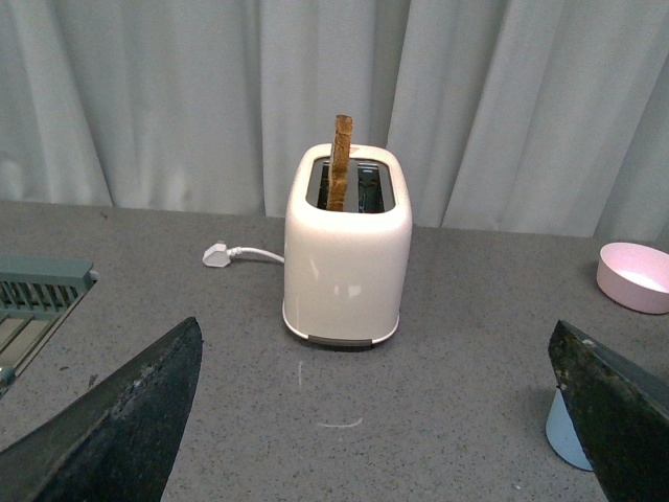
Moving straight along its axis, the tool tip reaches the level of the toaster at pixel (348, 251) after 0.27 meters.
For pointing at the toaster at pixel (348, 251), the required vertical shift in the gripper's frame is down.
